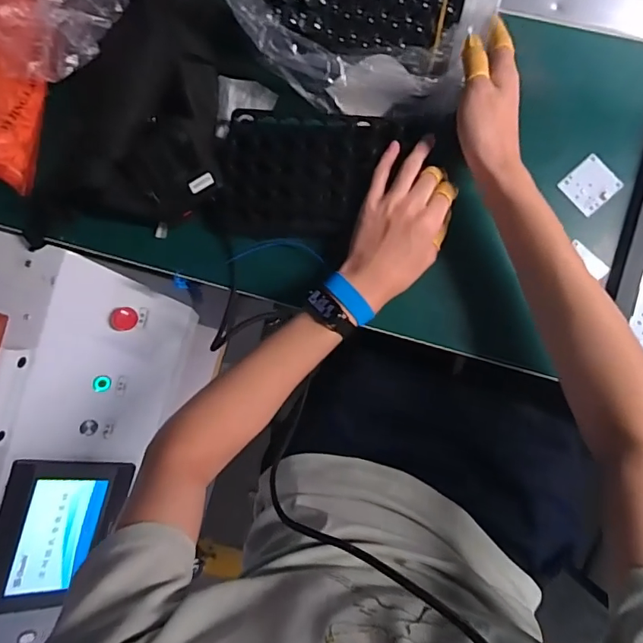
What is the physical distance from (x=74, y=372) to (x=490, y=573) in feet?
1.69

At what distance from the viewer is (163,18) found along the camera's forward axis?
1.525ft

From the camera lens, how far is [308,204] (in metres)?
0.50

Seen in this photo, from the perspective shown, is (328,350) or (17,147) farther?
(17,147)

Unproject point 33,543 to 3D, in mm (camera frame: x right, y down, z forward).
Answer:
(-351, 270, 594)

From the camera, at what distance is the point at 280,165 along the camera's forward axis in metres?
0.49

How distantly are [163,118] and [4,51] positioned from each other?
16.4 cm

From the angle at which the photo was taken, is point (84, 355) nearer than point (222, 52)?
No

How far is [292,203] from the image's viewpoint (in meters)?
0.50

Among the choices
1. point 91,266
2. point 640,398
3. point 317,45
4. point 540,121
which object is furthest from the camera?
point 91,266

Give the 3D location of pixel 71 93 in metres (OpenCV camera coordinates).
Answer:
(-0.259, -0.236, 0.507)

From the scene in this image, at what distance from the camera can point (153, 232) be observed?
1.746 ft

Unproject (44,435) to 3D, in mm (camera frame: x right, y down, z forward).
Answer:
(-333, 137, 587)

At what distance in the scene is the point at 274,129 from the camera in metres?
0.48

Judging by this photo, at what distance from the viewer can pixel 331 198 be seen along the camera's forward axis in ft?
1.61

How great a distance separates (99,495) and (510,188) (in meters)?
0.60

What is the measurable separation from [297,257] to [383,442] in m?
0.24

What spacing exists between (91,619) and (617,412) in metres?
0.39

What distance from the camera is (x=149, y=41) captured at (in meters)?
0.46

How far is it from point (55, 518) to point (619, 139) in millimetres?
769

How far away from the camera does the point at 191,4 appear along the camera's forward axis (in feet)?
1.65

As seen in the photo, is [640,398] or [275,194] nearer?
[640,398]

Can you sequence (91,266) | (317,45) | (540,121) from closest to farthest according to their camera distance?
(317,45), (540,121), (91,266)
